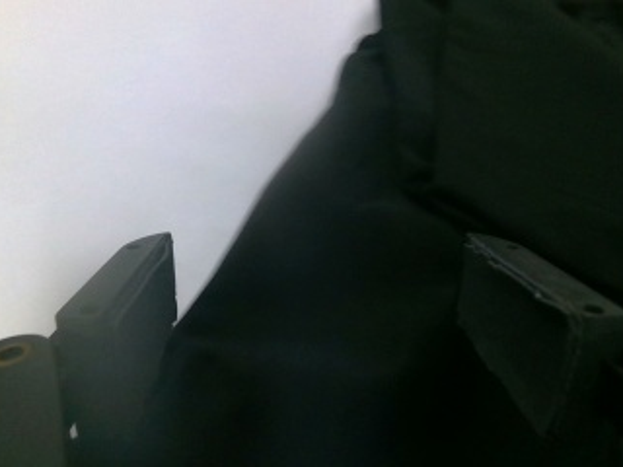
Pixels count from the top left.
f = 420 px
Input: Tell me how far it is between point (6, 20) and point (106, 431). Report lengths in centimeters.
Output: about 20.9 cm
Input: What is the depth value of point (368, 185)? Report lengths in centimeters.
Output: about 16.2 cm
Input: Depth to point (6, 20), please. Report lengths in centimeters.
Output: about 18.5 cm
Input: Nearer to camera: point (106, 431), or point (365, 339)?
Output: point (106, 431)
